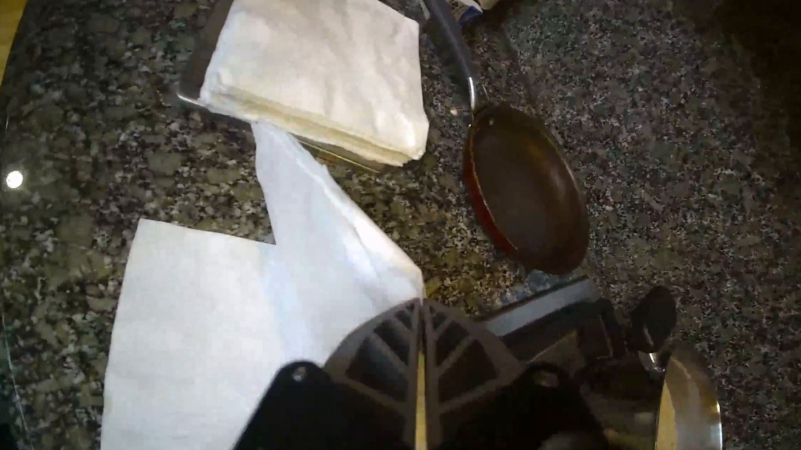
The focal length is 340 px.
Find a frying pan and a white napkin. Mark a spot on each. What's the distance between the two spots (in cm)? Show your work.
Frying pan: at (520, 179), depth ≈ 42.6 cm
White napkin: at (312, 57), depth ≈ 25.9 cm
Difference across the image ≈ 22.3 cm
Depth difference = 42.6 - 25.9 = 16.7 cm
Total distance = √(difference across the image² + depth difference²) = √(22.3² + 16.7²) = 27.9 cm
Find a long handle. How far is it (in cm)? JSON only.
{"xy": [438, 8], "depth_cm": 36.2}
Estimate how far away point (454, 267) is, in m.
0.331
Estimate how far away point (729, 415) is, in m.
0.354
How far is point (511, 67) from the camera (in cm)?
55.3
